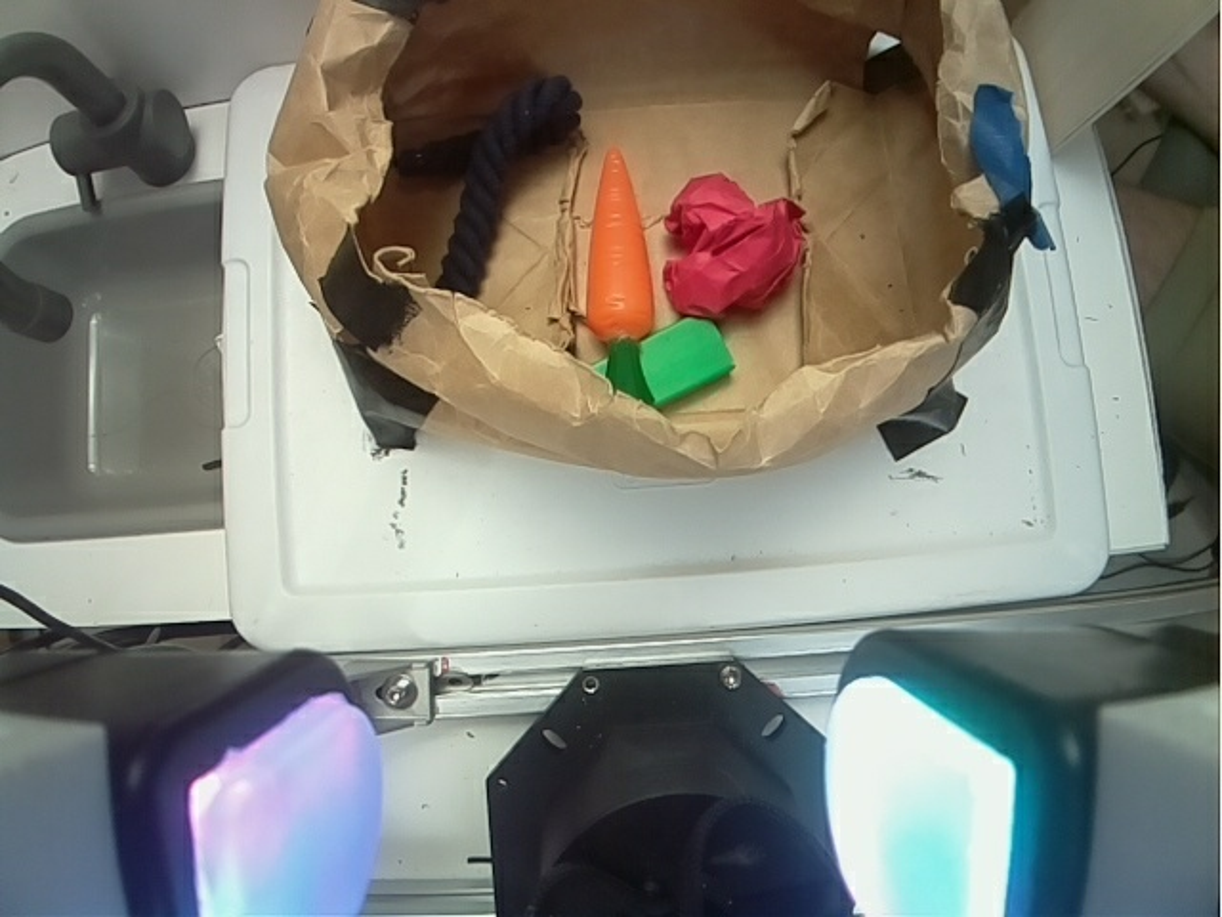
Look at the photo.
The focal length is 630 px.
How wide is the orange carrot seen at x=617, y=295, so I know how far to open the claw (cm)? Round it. approx. 2 cm
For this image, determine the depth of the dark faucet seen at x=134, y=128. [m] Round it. approx. 0.28 m
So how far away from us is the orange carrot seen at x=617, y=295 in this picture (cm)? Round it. approx. 25 cm
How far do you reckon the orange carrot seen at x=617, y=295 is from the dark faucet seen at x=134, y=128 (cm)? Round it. approx. 25 cm
